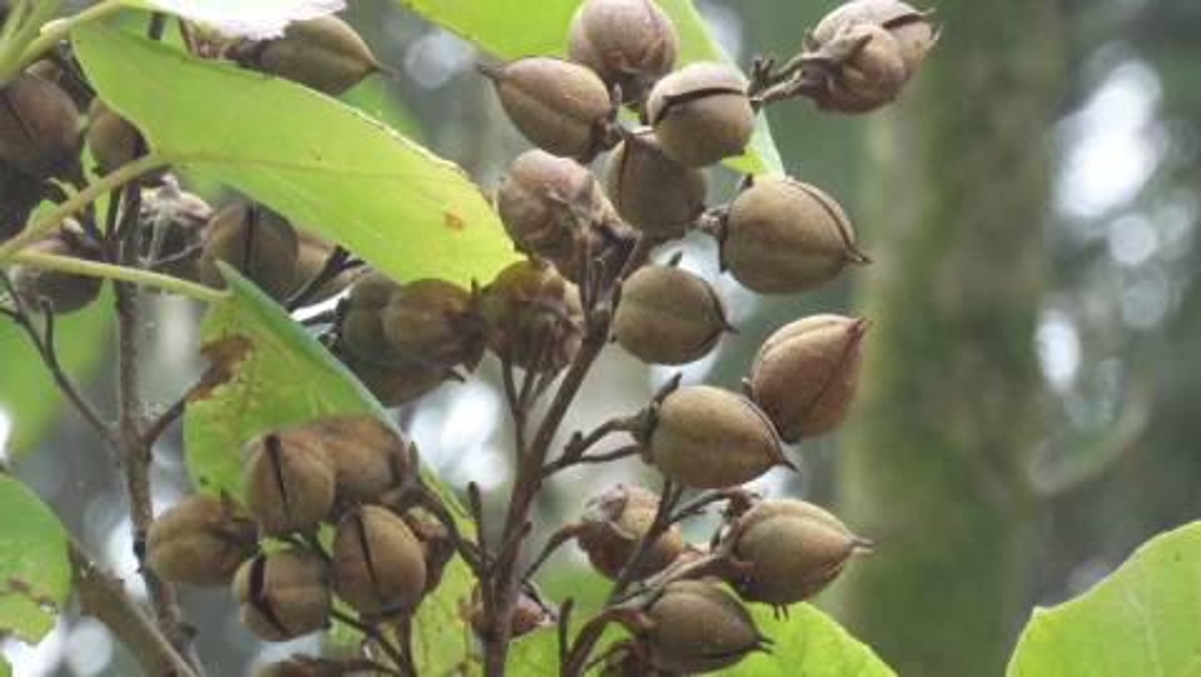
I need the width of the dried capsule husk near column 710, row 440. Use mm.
25 millimeters
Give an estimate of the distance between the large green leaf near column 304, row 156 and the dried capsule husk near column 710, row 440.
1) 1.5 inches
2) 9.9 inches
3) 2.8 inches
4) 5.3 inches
4
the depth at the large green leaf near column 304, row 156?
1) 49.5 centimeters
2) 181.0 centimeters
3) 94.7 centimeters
3
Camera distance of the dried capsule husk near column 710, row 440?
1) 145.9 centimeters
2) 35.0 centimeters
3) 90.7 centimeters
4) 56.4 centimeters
3
